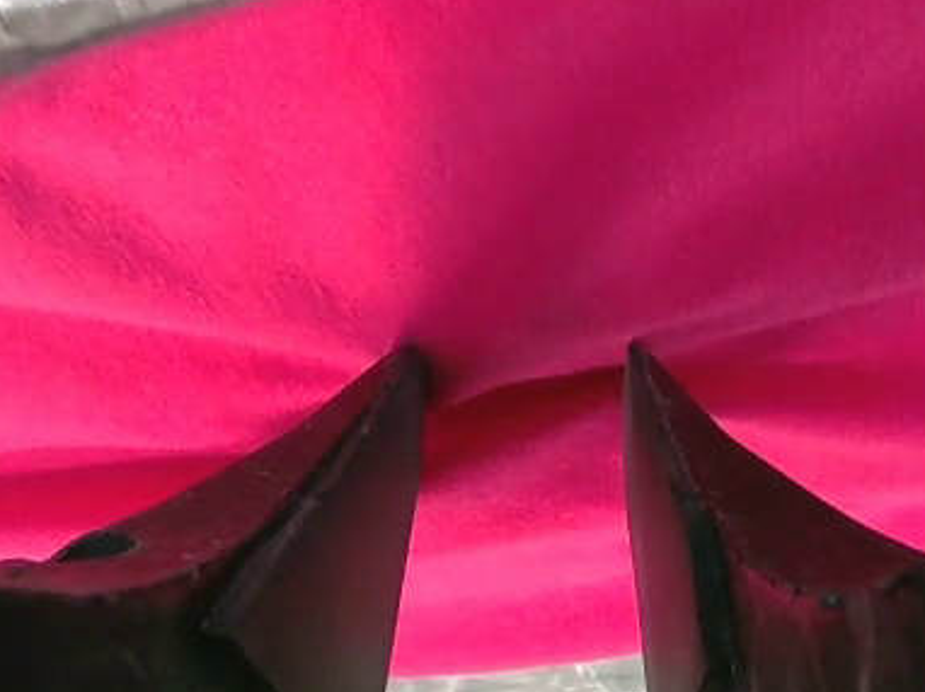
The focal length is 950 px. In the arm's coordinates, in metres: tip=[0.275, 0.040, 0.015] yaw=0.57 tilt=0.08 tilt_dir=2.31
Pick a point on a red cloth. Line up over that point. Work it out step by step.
Red cloth: pixel (914, 131)
Going straight down, the gripper lands at: (521, 360)
Error right in the picture ~ 0.051 m
Error up in the picture ~ 0.044 m
Picture right, in the arm's axes = (cos(yaw), sin(yaw)) = (cos(0.57), sin(0.57)) = (0.842, 0.540)
Picture up, in the arm's axes = (-sin(yaw), cos(yaw)) = (-0.540, 0.842)
Move = error right * picture right + error up * picture up = 0.051 * (0.842, 0.540) + 0.044 * (-0.540, 0.842) = (0.019, 0.065) m
Goal = tip + move = (0.275, 0.040) + (0.019, 0.065) = (0.294, 0.105) m
Length of the move = sqrt(0.019**2 + 0.065**2) = 0.068 m
Already lined up (within 0.02 m)? 0.068 >= 0.02, so no
